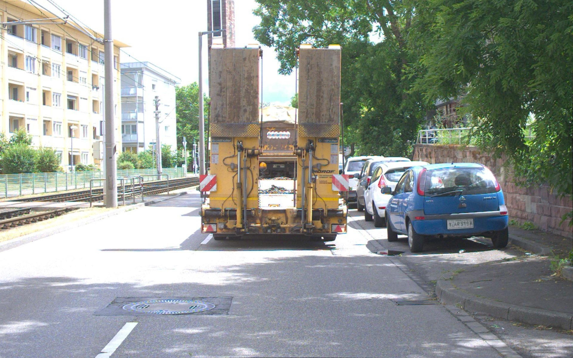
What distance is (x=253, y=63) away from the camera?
56.1 ft

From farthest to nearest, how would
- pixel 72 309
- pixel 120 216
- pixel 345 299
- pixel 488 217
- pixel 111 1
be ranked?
pixel 111 1 → pixel 120 216 → pixel 488 217 → pixel 345 299 → pixel 72 309

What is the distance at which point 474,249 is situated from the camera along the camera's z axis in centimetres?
1718

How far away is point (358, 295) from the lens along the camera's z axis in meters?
11.7

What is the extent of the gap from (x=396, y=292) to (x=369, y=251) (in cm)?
561

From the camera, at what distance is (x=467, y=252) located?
16.5 meters

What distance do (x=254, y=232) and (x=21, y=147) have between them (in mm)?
52274

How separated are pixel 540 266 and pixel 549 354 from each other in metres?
4.92

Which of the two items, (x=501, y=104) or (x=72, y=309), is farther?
(x=72, y=309)

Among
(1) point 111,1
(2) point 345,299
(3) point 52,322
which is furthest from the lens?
(1) point 111,1

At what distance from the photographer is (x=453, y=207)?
16345mm

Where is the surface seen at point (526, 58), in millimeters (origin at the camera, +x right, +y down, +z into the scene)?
(2206, -1056, 9338)

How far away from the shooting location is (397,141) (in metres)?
41.1

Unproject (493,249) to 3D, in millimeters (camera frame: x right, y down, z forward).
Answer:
(3495, 1231, 17105)

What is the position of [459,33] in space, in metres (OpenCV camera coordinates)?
(1.81, -1.46, 10.57)

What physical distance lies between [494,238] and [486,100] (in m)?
7.62

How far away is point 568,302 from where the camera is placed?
9782 mm

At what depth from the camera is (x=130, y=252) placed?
55.9 feet

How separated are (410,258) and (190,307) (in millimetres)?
6415

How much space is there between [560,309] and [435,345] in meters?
1.55

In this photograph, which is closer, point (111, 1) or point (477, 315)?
point (477, 315)

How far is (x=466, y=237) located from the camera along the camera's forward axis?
655 inches
